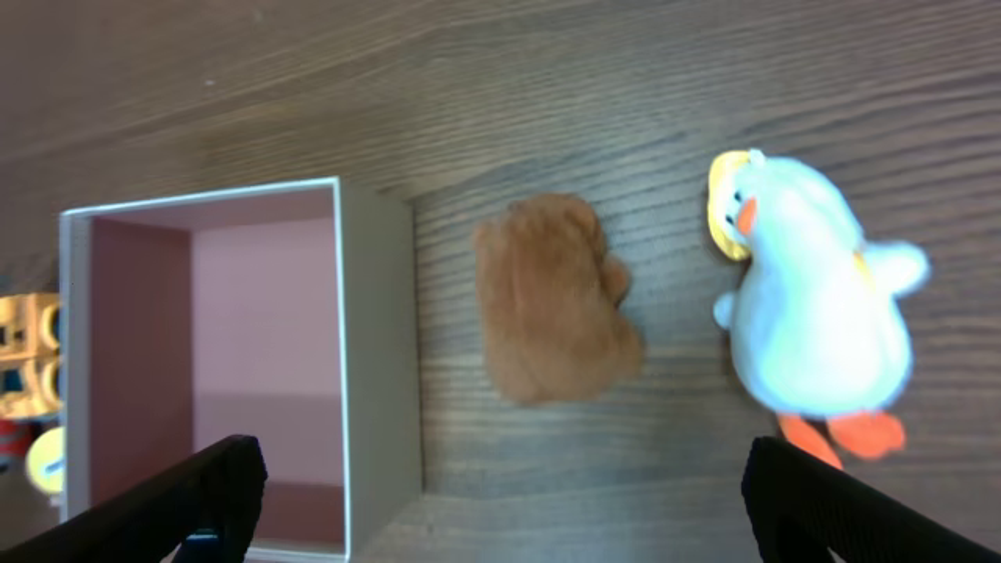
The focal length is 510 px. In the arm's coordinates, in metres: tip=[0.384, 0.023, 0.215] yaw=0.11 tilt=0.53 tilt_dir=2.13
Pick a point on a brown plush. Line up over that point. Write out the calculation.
Brown plush: pixel (560, 343)
Spot straight below the gripper: (577, 366)
Offset right in the image: about -0.008 m
Offset up in the image: about 0.012 m
Image right, in the arm's axes = (cos(yaw), sin(yaw)) = (cos(0.11), sin(0.11)) = (0.994, 0.110)
Image up, in the arm's axes = (-sin(yaw), cos(yaw)) = (-0.110, 0.994)
Move = offset right * image right + offset up * image up = -0.008 * (0.994, 0.110) + 0.012 * (-0.110, 0.994) = (-0.009, 0.011) m
New position = tip + move = (0.384, 0.023) + (-0.009, 0.011) = (0.375, 0.034) m
Distance to move = sqrt((-0.009)^2 + 0.011^2) = 0.014 m
Lined up to begin with (within 0.02 m)? 0.014 < 0.02, so yes
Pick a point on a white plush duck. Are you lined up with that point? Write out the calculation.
White plush duck: pixel (810, 319)
Spot straight below the gripper: (577, 366)
Offset right in the image: about 0.098 m
Offset up in the image: about 0.024 m
Image right, in the arm's axes = (cos(yaw), sin(yaw)) = (cos(0.11), sin(0.11)) = (0.994, 0.110)
Image up, in the arm's axes = (-sin(yaw), cos(yaw)) = (-0.110, 0.994)
Move = offset right * image right + offset up * image up = 0.098 * (0.994, 0.110) + 0.024 * (-0.110, 0.994) = (0.095, 0.035) m
New position = tip + move = (0.384, 0.023) + (0.095, 0.035) = (0.479, 0.058) m
Distance to move = sqrt(0.095^2 + 0.035^2) = 0.101 m
Lined up (within 0.02 m)? 0.101 >= 0.02, so no
